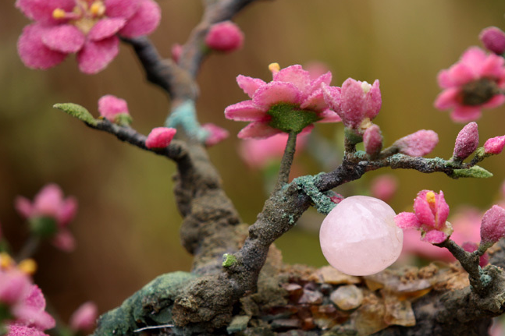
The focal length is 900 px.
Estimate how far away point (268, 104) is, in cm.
16.6
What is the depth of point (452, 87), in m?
0.22
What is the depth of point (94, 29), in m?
0.20
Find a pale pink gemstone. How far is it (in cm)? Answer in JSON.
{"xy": [360, 236], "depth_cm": 16.4}
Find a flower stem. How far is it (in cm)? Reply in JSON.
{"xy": [286, 162], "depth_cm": 17.3}
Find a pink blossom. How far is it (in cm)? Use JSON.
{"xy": [281, 103], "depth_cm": 16.7}
